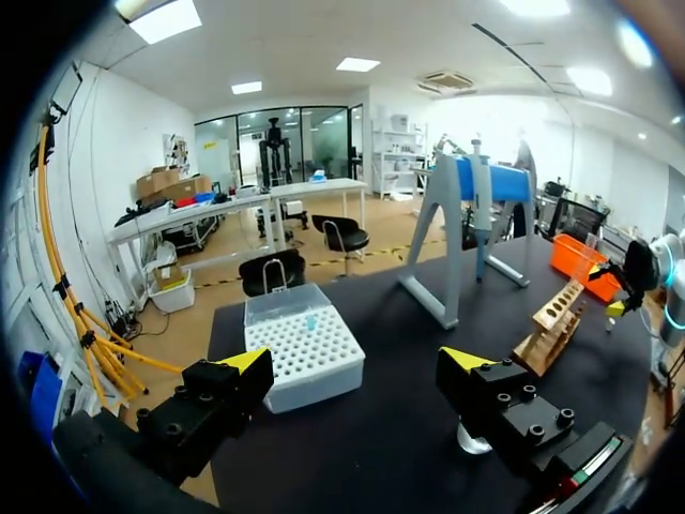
Prompt: Roughly how far is the spot at pixel (380,167) from the spot at pixel (360,149) in the actual scene in m?
Response: The estimated distance from the spot at pixel (360,149) to the spot at pixel (380,167) is 1.38 m.

Prompt: Roughly how far is the spot at pixel (431,116) from the spot at pixel (396,123) in the actual scene in m?
Response: The estimated distance from the spot at pixel (396,123) to the spot at pixel (431,116) is 1.14 m.

Prompt: Roughly how far is the spot at pixel (204,139) from the spot at pixel (483,95) in the actual scene in m?
Response: The estimated distance from the spot at pixel (483,95) to the spot at pixel (204,139) is 6.22 m.

Prompt: Say the depth of the spot at pixel (380,167). Give it in m.
Response: From where the picture was taken, the spot at pixel (380,167) is about 4.37 m away.

